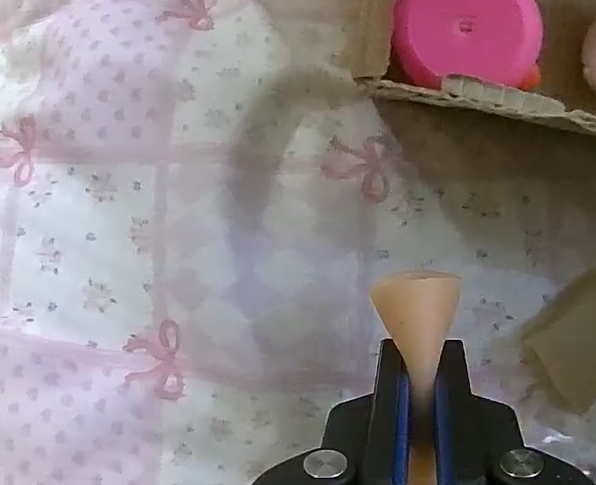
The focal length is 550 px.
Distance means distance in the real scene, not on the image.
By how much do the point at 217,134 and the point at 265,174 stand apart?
0.064 ft

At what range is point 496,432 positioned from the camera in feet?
0.289

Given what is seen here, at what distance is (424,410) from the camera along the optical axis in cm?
10.6

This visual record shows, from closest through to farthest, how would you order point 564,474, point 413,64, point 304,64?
point 564,474
point 413,64
point 304,64

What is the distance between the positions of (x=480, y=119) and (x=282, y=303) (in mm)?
85

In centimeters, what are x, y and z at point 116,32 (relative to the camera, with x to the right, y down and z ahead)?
(-6.6, -7.0, 17.4)

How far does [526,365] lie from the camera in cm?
15.4

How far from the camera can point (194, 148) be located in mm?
166

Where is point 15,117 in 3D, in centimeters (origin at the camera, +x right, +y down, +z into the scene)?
(-10.6, -4.3, 18.0)

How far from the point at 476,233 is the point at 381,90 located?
0.256 feet

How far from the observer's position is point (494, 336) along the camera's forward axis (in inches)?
6.14

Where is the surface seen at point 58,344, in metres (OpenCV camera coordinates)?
(-0.080, 0.034, 0.168)

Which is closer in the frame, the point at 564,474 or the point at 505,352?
the point at 564,474

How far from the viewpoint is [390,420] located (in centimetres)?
9.4

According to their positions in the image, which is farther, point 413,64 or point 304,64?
point 304,64

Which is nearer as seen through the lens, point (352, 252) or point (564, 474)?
point (564, 474)

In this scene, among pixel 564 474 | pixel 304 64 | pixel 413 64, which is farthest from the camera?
pixel 304 64

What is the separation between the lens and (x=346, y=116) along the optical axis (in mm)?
171

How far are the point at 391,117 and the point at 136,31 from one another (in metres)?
0.093

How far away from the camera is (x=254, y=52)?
175mm

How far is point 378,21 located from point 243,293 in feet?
0.310

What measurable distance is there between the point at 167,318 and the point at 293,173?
5.9cm

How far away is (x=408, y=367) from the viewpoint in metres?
0.110
